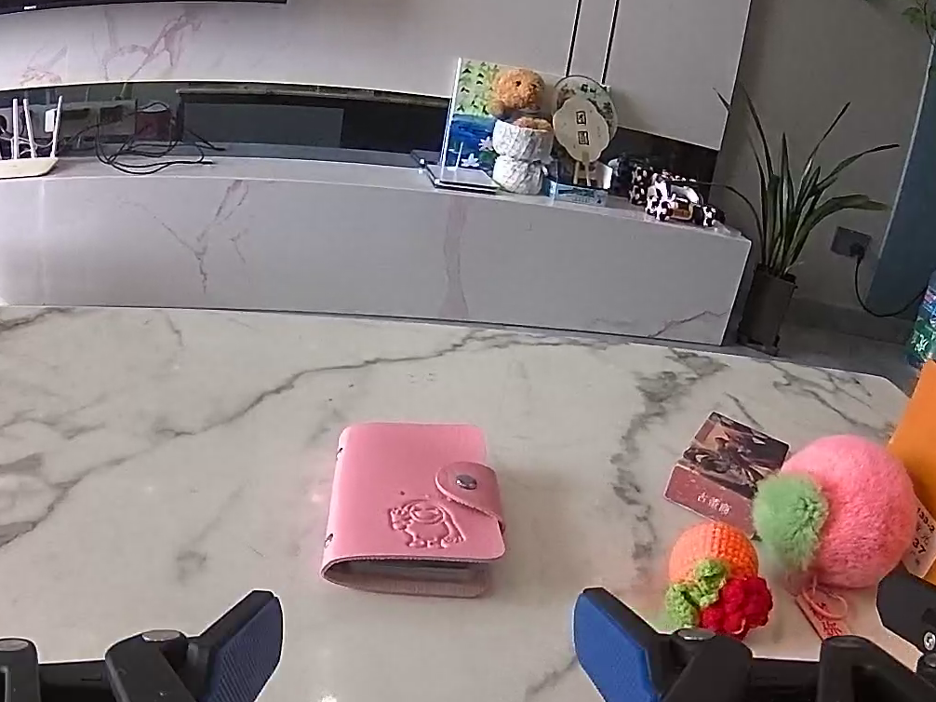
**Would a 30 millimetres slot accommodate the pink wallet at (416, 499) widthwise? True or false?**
False

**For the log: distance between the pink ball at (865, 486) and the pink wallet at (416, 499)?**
Around 212 millimetres

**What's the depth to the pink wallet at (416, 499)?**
Around 305 millimetres

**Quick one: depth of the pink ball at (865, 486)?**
Around 281 millimetres

